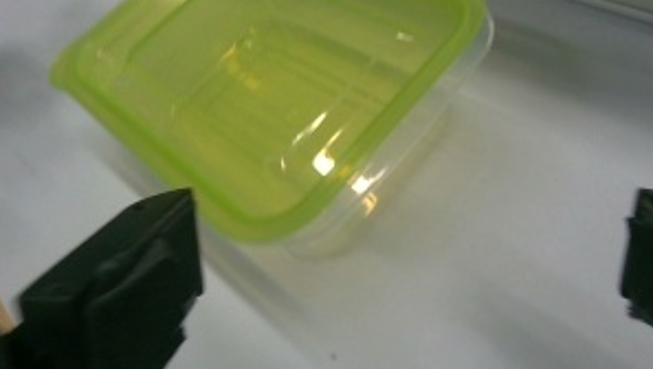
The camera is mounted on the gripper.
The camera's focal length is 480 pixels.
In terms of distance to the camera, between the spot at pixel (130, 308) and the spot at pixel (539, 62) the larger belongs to the spot at pixel (539, 62).
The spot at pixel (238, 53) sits 24.1 centimeters from the camera.
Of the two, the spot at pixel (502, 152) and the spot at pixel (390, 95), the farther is the spot at pixel (390, 95).
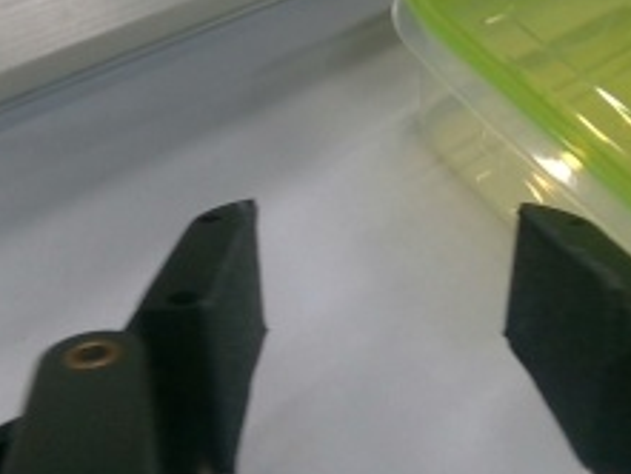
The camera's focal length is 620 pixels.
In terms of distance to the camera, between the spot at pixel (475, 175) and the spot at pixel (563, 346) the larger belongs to the spot at pixel (475, 175).
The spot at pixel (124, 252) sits 16.5 centimeters from the camera.
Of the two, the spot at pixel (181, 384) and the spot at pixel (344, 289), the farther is the spot at pixel (344, 289).
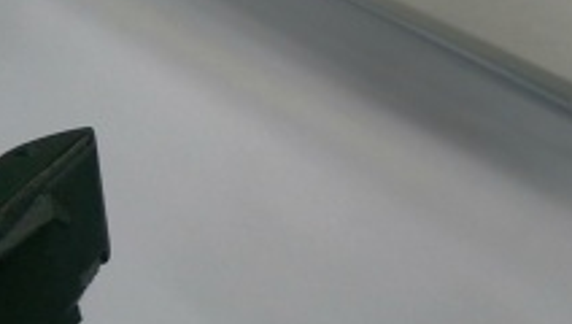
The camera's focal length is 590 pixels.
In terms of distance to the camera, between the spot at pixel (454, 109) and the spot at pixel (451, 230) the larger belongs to the spot at pixel (454, 109).
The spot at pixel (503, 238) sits 20.5 centimeters from the camera.
